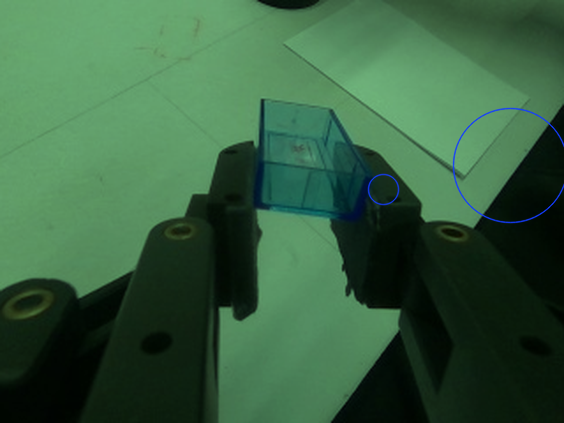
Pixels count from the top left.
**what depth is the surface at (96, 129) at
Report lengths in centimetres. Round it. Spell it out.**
twenty-one centimetres

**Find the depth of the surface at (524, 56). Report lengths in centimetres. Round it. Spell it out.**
thirty-one centimetres

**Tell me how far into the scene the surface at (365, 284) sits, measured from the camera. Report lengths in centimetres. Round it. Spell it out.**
nine centimetres

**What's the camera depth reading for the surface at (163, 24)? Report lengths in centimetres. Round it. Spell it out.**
twenty-six centimetres

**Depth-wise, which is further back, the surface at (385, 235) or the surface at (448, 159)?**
the surface at (448, 159)

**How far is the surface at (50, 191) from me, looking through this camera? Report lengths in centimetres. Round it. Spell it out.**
eighteen centimetres

